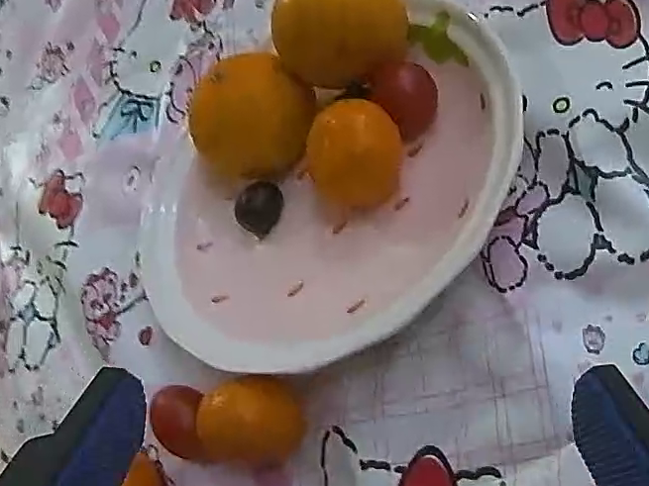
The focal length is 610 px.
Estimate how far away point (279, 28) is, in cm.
27.1
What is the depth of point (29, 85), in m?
0.447
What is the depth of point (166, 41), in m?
0.389
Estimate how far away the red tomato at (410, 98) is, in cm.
27.3
